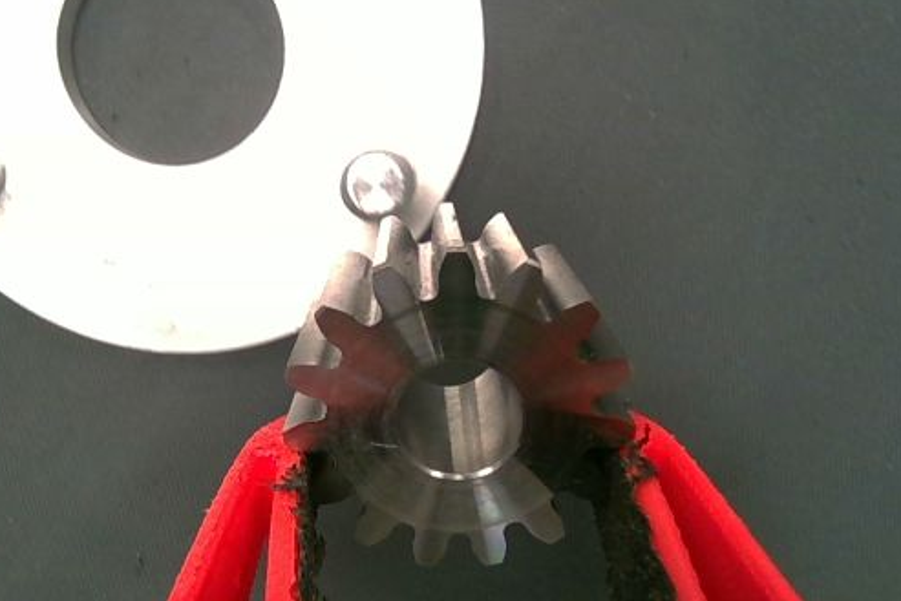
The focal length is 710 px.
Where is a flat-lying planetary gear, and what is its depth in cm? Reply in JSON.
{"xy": [441, 347], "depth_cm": 7.9}
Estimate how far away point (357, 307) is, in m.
0.079
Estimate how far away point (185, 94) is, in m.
0.161
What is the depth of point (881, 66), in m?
0.162
